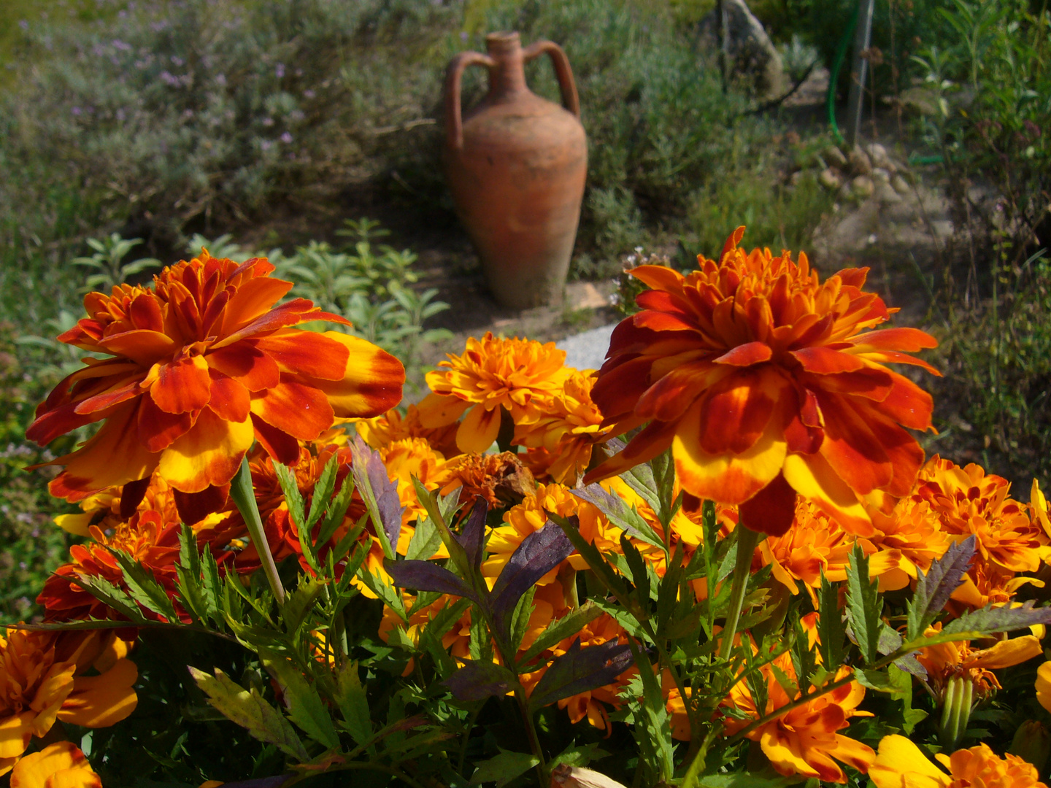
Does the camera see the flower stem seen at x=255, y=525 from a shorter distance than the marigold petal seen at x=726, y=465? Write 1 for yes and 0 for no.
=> 0
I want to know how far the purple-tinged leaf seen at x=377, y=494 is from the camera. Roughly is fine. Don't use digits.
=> Nineteen centimetres.
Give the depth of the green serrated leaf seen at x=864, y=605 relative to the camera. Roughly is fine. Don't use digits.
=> Seventeen centimetres.
